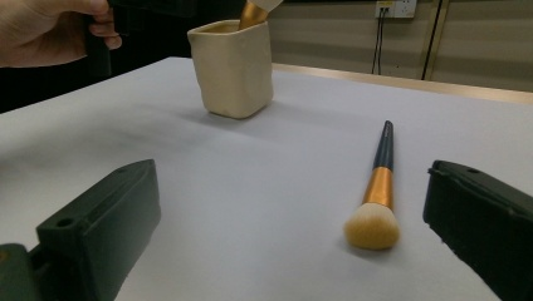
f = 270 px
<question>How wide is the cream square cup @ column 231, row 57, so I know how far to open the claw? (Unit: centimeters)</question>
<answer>9.8</answer>
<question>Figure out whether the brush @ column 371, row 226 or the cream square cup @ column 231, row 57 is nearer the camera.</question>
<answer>brush</answer>
